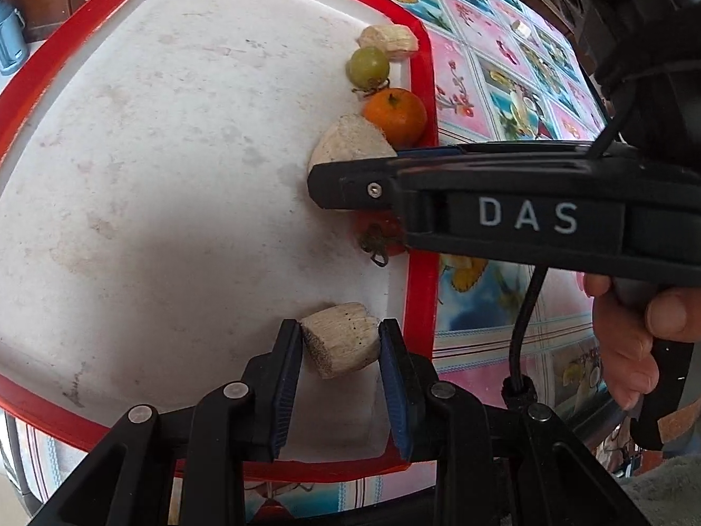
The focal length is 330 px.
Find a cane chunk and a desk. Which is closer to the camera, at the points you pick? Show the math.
Cane chunk: pixel (342, 339), depth ≈ 10.8 cm
Desk: pixel (492, 73), depth ≈ 28.8 cm
Compare the depths: 10.8 < 28.8
Closer: cane chunk
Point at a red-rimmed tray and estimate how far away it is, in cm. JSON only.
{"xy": [424, 73], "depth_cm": 19.5}
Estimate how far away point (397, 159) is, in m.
0.10
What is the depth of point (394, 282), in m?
0.15
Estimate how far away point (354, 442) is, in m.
0.12
